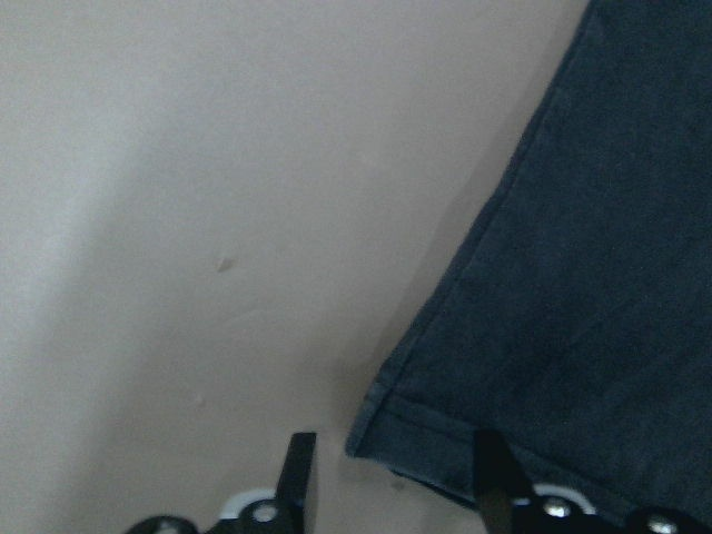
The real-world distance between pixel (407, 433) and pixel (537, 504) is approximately 0.067 m.
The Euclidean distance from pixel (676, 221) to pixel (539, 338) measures 0.072 m.
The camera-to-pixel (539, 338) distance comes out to 0.185 m.
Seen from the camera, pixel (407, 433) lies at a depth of 0.174 m.
